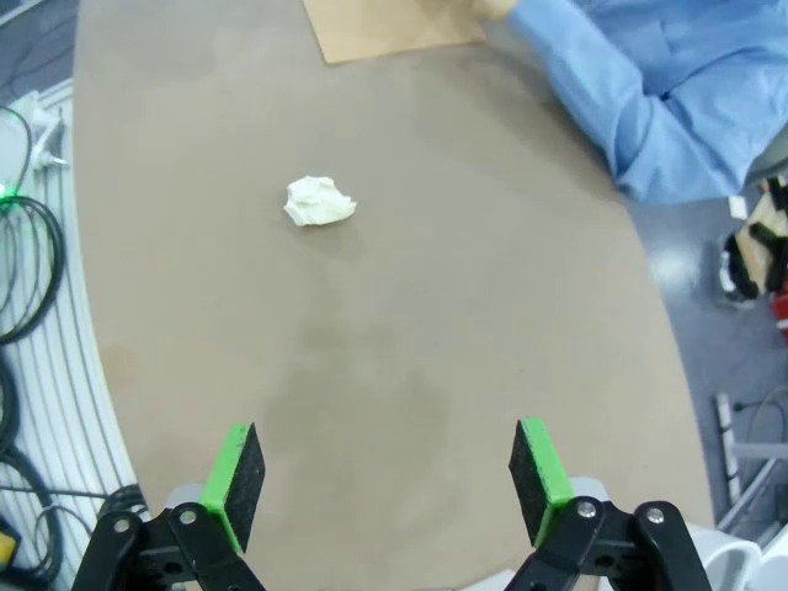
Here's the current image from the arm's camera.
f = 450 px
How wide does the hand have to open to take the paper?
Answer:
approximately 65 mm
